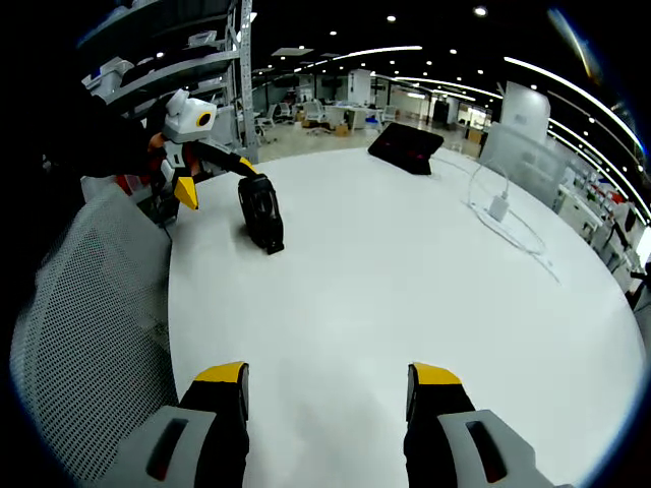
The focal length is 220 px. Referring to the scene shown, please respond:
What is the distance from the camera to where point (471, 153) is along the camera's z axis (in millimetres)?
3422

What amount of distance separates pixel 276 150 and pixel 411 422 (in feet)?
10.666

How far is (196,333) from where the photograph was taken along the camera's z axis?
0.190m

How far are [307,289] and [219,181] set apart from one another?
0.441m

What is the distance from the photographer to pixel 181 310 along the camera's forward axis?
210 mm

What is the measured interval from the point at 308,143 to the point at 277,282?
328.0cm

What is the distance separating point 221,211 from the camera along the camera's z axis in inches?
14.65

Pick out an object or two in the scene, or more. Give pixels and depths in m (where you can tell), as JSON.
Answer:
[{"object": "mesh chair", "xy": [86, 337]}, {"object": "tape measure", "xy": [261, 212], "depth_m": 0.278}]

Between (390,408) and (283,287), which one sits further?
(283,287)

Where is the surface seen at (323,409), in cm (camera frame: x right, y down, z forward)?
(-0.2, 12.2, 14.3)

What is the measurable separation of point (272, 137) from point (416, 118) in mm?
3803

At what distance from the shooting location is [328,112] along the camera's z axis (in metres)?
3.406

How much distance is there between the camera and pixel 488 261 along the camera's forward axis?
0.881 feet

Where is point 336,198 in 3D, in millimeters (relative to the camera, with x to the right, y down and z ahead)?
(18, -111, 392)

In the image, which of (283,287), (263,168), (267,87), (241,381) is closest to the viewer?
(241,381)

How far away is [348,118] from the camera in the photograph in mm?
3475

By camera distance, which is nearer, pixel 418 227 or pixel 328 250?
pixel 328 250

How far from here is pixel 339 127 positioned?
3384 mm
